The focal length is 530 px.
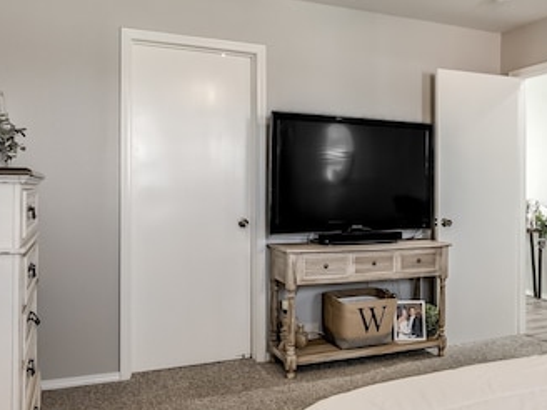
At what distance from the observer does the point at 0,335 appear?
1916mm

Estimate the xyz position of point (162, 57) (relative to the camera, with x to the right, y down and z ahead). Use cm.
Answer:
(-68, -93, 351)

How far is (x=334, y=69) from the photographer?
3802 millimetres

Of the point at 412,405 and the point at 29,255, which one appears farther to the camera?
the point at 29,255

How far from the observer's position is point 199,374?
343 cm

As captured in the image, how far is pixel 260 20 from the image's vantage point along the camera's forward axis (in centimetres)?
364

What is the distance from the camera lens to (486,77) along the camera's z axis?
388 centimetres

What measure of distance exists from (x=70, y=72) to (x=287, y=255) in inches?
65.2

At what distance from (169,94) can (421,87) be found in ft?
6.11

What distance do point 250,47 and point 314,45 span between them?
1.52 feet

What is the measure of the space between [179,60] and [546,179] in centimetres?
443

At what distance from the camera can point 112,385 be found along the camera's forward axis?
3.32 metres

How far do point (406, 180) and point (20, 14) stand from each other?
2559 millimetres

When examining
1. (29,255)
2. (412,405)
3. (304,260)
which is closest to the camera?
(412,405)

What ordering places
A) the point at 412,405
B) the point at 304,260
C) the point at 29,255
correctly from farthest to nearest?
1. the point at 304,260
2. the point at 29,255
3. the point at 412,405

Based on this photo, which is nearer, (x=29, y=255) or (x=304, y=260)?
(x=29, y=255)

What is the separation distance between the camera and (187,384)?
3264 mm

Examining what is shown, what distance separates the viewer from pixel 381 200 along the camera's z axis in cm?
368

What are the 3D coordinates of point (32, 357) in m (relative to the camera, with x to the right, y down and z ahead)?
(-0.99, 0.64, 2.45)

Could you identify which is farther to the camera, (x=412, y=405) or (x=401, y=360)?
(x=401, y=360)

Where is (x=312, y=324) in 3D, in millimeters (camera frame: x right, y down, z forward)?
(292, 838, 3773)

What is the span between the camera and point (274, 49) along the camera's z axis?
3675mm

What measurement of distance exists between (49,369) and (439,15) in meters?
3.49
